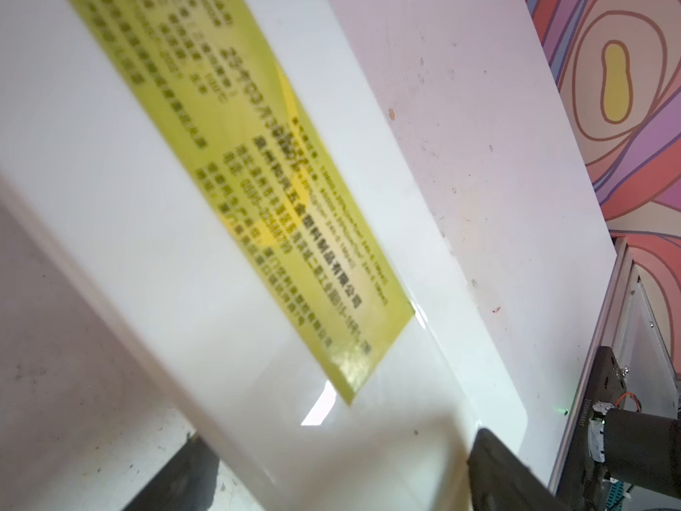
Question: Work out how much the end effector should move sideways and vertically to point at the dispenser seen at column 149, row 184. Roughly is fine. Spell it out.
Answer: Left: three centimetres and up: seven centimetres

